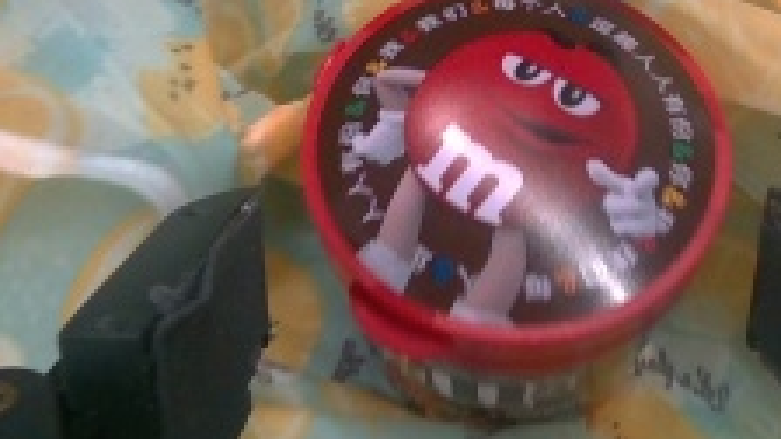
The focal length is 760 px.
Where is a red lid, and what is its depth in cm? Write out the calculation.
Pixel: (514, 151)
Edge pixels: (305, 175), (730, 175)
Size in the image = 730 - 305 = 425 px
True size ~ 6.2 cm
Depth = focal length * true size / size in the image = 760 * 6.2 / 425 = 11.1 cm
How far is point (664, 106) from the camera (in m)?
0.114
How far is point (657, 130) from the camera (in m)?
0.112
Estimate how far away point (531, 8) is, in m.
0.124
